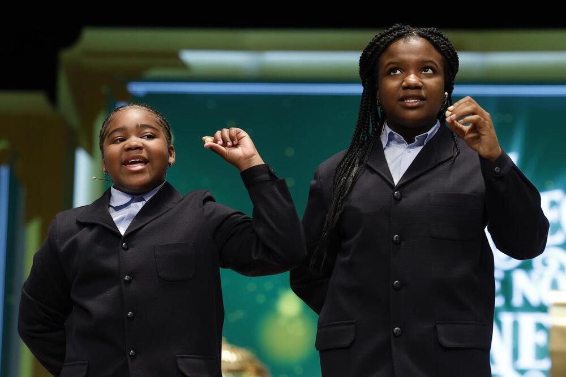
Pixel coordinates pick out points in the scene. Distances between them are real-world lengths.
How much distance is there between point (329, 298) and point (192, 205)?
1.53 feet

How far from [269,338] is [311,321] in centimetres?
23

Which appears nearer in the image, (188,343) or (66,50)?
(188,343)

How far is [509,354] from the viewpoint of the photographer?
9000 millimetres

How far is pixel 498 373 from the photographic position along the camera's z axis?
29.5ft

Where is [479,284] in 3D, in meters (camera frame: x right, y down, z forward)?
(0.48, 0.23, 4.59)

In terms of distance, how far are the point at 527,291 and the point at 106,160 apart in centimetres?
441

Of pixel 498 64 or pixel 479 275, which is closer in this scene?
pixel 479 275

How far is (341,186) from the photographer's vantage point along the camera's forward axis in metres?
4.87

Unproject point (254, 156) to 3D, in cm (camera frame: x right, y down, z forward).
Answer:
(-7, -8, 484)

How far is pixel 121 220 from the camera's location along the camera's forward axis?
195 inches

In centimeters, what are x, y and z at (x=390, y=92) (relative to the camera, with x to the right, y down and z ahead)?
(28, -25, 484)

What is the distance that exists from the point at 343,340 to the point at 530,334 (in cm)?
454

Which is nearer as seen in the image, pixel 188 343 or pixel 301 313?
pixel 188 343

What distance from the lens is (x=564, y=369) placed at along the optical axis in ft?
17.1

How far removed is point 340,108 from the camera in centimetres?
954

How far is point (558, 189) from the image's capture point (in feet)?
30.2

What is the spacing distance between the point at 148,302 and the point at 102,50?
5128mm

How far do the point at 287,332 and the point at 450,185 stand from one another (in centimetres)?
469

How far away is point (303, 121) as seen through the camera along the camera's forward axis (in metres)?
9.55

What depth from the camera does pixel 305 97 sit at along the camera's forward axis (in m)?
9.58
